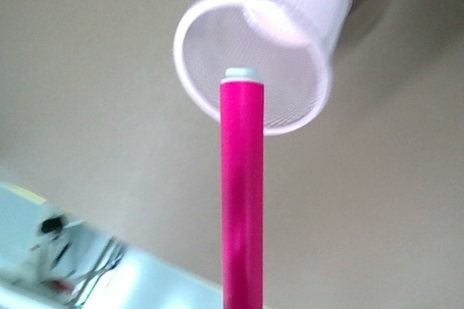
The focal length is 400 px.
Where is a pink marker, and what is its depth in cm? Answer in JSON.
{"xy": [242, 92], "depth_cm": 12.6}
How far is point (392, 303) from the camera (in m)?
0.62
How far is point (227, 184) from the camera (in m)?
0.13
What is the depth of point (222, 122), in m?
0.13
